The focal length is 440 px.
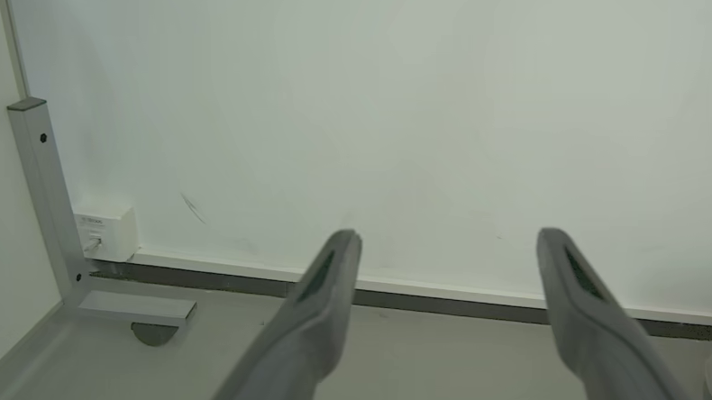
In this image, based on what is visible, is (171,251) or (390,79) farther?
(171,251)

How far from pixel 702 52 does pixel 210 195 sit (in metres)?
0.827

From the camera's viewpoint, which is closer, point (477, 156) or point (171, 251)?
point (477, 156)

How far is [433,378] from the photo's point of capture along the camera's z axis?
72.4 centimetres

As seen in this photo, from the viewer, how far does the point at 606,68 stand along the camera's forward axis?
0.611m

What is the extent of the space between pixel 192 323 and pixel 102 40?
0.473 metres

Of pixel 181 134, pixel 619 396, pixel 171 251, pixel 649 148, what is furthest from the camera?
pixel 171 251

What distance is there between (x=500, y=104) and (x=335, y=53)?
0.262 meters

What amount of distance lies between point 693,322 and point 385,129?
738 millimetres

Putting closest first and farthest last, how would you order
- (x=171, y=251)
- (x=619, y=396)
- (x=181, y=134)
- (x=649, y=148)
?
1. (x=619, y=396)
2. (x=649, y=148)
3. (x=181, y=134)
4. (x=171, y=251)

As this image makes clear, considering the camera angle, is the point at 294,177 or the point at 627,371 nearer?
the point at 627,371

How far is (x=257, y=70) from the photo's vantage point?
70.1cm

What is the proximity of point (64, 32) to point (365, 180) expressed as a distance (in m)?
0.494

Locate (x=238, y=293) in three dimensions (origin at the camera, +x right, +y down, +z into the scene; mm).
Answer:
(-219, 179, 890)

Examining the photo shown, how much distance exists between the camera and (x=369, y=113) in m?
0.702

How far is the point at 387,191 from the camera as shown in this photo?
29.88 inches

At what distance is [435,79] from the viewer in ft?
2.171

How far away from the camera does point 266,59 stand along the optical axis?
2.267 ft

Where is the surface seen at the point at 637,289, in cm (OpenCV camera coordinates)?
(55.2, 17.8, 77.7)

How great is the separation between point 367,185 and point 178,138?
312 mm

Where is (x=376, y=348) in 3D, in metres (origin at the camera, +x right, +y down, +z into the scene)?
(0.038, 0.263, 0.780)

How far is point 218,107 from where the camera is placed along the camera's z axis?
73.6 centimetres

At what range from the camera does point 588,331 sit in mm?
71
